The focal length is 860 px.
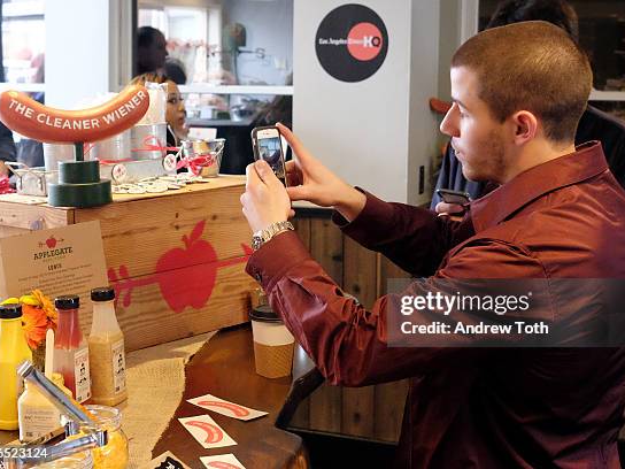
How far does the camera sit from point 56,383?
148cm

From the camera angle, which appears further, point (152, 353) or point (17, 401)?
point (152, 353)

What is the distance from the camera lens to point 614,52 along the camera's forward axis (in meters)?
3.56

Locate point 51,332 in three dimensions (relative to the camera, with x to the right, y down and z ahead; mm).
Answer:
(-455, 171, 1501)

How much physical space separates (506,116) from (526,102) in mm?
39

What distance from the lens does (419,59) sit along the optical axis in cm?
351

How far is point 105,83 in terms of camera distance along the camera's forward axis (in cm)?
404

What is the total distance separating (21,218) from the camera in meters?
1.87

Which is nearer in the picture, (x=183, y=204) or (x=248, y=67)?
(x=183, y=204)

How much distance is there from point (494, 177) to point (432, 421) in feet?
1.40

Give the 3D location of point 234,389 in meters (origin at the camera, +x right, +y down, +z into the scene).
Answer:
(-0.16, 0.32, 1.78)

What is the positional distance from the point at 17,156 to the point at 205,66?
47.1 inches

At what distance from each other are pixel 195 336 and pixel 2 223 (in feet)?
1.74

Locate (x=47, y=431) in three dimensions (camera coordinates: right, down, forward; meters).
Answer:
(-0.43, 0.32, 1.41)

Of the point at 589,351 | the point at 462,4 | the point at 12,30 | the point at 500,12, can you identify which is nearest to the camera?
the point at 589,351

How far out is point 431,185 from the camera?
368 cm

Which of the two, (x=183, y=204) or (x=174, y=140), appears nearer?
(x=183, y=204)

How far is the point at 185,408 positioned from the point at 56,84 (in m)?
2.86

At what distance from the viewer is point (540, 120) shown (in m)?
1.39

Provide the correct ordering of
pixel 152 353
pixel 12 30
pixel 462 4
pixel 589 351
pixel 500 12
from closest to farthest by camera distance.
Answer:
pixel 589 351 → pixel 152 353 → pixel 500 12 → pixel 462 4 → pixel 12 30

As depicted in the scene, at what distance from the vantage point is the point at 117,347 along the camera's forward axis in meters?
1.63

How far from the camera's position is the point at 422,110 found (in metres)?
3.57

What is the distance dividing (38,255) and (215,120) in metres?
2.37
